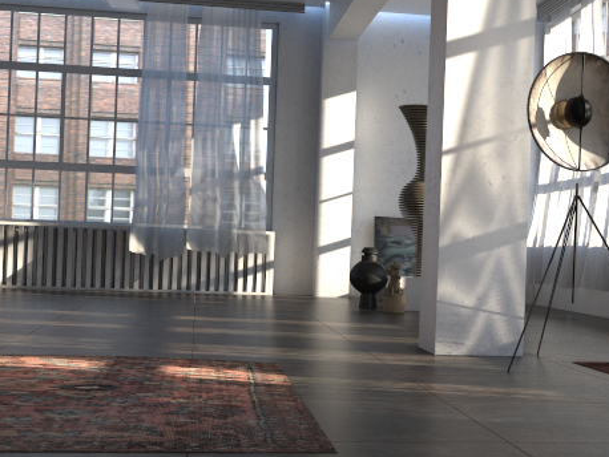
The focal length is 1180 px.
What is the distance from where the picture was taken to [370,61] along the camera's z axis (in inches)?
650

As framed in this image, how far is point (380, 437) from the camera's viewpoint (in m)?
4.10

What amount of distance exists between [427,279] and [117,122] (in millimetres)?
9114

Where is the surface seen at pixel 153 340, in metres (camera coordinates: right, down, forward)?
(-1.00, 0.75, 7.97)

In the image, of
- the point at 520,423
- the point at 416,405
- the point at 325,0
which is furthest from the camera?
the point at 325,0

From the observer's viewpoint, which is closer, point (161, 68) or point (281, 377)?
point (281, 377)

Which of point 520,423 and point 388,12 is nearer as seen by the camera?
point 520,423

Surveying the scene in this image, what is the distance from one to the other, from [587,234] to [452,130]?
581cm

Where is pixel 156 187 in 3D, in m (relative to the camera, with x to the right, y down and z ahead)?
(-1.94, -0.53, 15.83)

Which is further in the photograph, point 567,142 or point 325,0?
point 325,0

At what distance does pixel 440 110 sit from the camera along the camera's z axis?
25.0ft

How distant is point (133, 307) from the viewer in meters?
11.9

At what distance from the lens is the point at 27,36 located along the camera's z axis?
1607 cm

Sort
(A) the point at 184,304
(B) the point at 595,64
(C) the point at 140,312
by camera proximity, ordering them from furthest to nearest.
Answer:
(A) the point at 184,304 → (C) the point at 140,312 → (B) the point at 595,64

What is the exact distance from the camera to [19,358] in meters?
6.30

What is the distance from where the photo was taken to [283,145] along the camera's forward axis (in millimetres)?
16380

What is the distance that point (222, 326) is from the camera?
9594mm

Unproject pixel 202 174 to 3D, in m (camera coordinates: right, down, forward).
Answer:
(-1.34, -0.71, 15.90)

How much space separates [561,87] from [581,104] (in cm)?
23

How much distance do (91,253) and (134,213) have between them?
2.64ft

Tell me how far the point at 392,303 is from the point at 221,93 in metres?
4.98

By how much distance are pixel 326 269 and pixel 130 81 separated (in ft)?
11.9

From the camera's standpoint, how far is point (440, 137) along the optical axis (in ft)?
24.9
